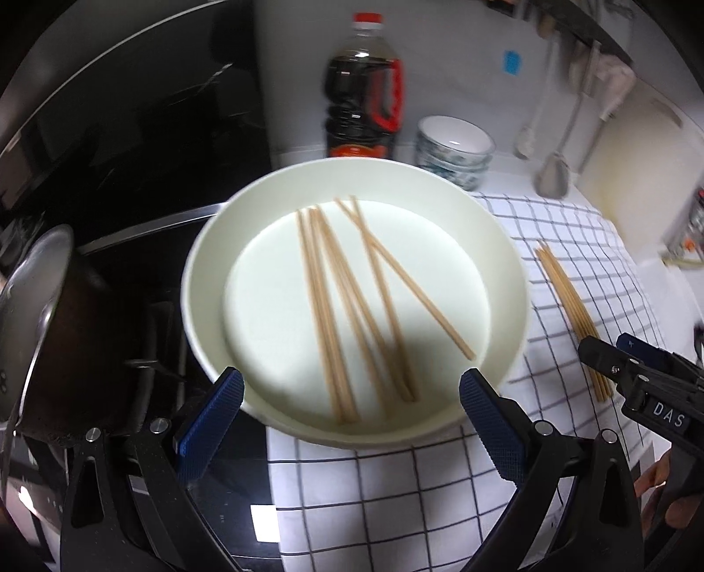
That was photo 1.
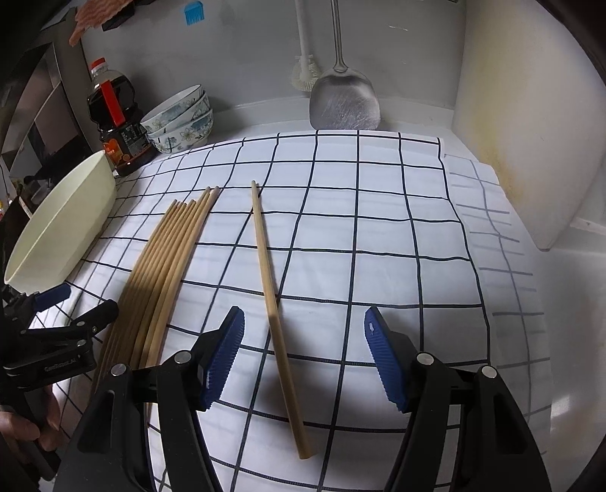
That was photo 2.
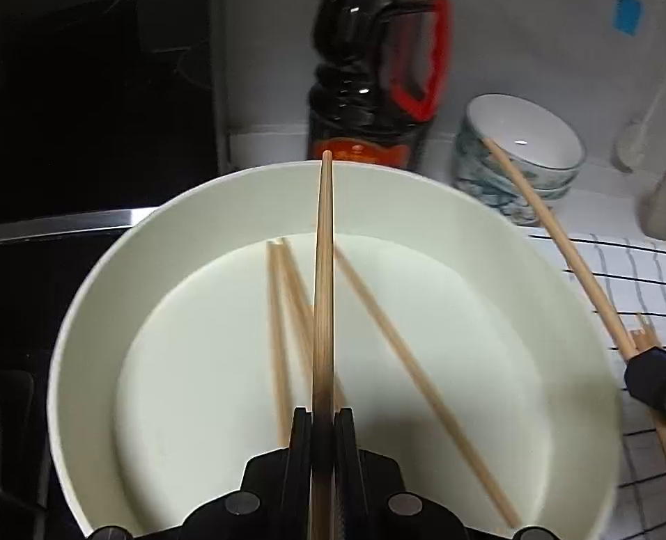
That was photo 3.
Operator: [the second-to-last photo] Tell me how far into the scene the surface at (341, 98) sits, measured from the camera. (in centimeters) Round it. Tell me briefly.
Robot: Looks like 23 cm.
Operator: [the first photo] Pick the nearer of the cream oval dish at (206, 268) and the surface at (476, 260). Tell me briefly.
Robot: Should be the cream oval dish at (206, 268).
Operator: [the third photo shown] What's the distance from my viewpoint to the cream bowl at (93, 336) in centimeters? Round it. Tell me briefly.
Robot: Roughly 19 cm.
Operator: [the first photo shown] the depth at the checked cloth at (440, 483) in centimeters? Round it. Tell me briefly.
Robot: 17 cm or so.
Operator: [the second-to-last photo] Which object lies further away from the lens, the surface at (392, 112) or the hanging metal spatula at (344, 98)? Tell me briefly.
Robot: The surface at (392, 112) is farther.
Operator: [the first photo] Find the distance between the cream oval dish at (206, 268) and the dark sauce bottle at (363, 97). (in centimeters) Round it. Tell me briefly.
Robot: Roughly 25 cm.
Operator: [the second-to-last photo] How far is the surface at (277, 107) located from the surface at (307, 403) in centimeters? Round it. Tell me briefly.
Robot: About 40 cm, straight-line.
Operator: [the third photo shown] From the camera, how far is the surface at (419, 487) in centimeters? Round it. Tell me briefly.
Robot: Looks like 20 cm.
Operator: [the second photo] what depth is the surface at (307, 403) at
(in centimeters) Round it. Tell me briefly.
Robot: The surface at (307, 403) sits about 11 cm away.
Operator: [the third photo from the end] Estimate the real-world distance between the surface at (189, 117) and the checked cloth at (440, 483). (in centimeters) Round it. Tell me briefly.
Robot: About 46 cm apart.
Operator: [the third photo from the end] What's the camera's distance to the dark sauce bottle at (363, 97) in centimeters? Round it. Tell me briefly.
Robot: Close to 25 cm.
